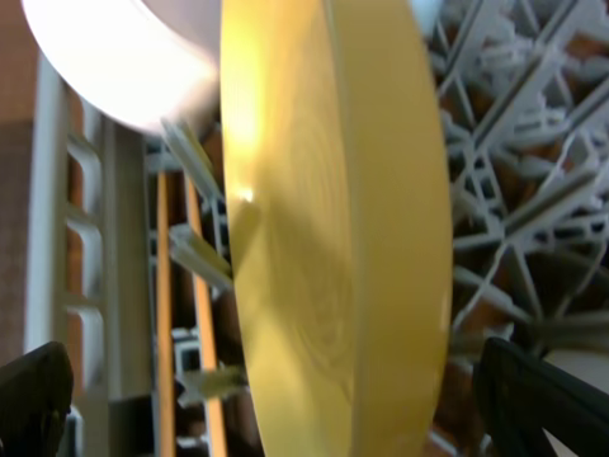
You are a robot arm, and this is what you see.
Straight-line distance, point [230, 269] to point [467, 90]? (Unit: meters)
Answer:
approximately 0.182 m
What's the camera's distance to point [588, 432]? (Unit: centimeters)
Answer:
approximately 6.8 cm
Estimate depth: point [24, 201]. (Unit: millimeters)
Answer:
approximately 266 mm
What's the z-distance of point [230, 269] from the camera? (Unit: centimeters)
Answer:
approximately 21.5 cm
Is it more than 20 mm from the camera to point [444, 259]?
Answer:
yes
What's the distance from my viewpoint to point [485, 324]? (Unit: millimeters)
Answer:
approximately 223 mm
